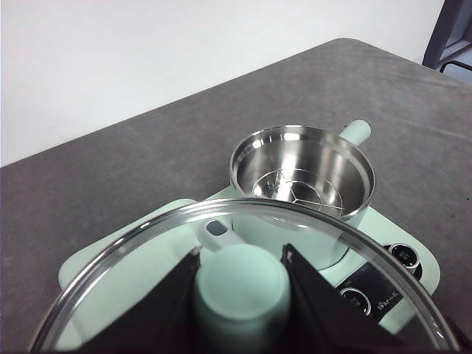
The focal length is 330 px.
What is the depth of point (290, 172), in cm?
43.2
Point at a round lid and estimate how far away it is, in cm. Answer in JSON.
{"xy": [136, 289], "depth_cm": 31.8}
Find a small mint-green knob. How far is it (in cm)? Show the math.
Location: (241, 290)
Edges: (194, 298), (289, 298)
Apparent span = 289 - 194 = 95 px
Actual span ~ 2.6 cm
Distance from the camera = focal length * actual span / apparent span = 330 * 2.6 / 95 = 9.0 cm
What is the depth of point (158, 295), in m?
0.087
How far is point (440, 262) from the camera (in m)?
0.445
